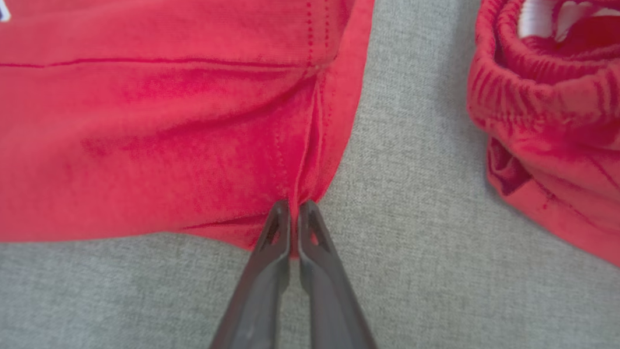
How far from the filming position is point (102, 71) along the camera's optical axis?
9.9 centimetres

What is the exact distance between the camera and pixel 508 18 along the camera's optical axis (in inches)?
4.27

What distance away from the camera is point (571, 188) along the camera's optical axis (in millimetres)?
92

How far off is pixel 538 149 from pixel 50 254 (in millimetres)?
158

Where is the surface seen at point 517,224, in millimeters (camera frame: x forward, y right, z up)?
(113, 81, -20)

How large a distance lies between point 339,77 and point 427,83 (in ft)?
0.134

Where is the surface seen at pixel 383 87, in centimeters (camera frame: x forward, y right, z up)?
(11.9, 3.0, 3.6)

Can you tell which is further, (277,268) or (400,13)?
(400,13)

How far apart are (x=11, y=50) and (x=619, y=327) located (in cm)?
25.7

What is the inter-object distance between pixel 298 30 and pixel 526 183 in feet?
0.321

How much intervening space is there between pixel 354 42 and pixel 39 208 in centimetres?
12.7

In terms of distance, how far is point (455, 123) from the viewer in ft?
0.393

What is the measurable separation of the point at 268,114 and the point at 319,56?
0.096ft

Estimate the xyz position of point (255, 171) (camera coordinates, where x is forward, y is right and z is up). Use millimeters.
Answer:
(100, -19, 1)

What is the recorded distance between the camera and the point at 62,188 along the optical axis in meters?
0.089

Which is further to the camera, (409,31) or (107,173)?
(409,31)

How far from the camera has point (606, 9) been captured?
0.084 meters

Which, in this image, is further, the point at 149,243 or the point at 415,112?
the point at 415,112

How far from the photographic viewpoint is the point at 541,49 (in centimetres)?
10.5

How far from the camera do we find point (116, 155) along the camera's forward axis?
9.4cm

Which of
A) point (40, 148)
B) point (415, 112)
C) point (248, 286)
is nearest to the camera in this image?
point (248, 286)

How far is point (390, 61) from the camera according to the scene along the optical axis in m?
0.123

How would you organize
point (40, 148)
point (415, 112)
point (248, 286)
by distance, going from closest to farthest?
point (248, 286), point (40, 148), point (415, 112)
